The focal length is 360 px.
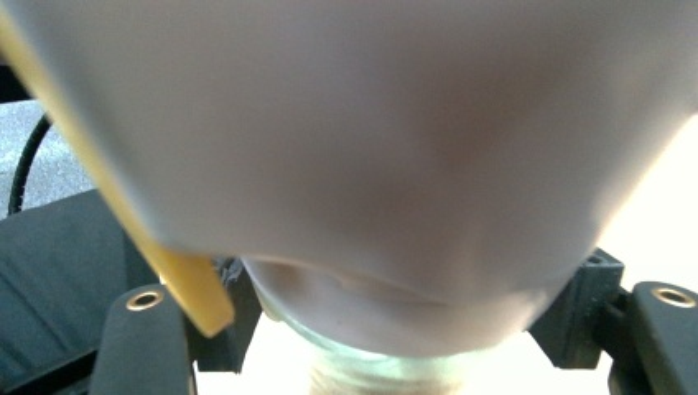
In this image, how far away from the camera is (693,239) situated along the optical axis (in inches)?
6.26

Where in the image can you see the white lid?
[371, 139]
